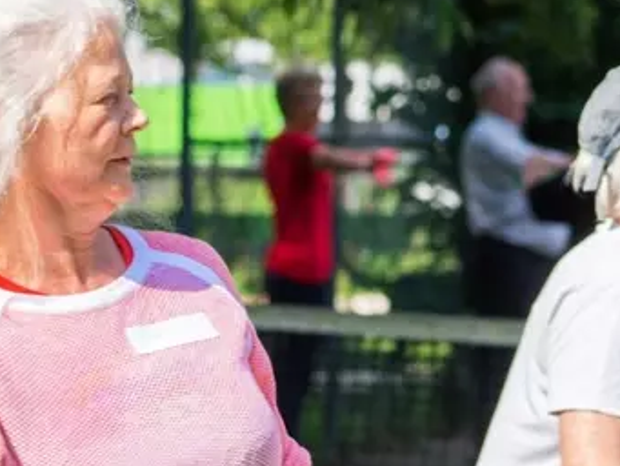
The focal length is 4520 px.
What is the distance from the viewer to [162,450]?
17.1 feet

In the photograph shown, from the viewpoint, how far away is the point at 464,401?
553 inches

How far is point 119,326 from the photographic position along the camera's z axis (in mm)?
5323

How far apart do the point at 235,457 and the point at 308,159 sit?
1461 cm

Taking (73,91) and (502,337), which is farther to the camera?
(502,337)

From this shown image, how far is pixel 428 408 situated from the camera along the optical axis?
14.2 m

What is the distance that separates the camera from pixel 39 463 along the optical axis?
5156mm

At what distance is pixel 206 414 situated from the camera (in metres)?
5.28

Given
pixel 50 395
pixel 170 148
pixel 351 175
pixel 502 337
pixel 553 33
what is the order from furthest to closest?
pixel 170 148, pixel 351 175, pixel 553 33, pixel 502 337, pixel 50 395

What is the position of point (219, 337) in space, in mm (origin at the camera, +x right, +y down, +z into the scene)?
(-110, 126, 5444)

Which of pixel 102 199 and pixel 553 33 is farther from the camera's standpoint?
pixel 553 33

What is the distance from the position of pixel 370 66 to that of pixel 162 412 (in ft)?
62.8

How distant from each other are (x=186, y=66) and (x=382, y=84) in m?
5.69

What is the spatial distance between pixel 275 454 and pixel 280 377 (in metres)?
8.78

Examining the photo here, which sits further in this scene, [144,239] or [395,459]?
[395,459]

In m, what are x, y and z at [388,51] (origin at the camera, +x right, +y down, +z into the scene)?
(0.42, -0.96, 24.11)

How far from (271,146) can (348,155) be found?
626mm

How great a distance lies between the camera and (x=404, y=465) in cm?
1418

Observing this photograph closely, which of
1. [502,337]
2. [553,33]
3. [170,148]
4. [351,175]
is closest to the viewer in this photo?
[502,337]

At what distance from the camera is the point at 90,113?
532 centimetres

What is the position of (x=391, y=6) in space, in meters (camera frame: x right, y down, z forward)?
(0.28, -0.77, 15.32)

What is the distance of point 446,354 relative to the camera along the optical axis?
46.0 ft

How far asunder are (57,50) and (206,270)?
493 millimetres
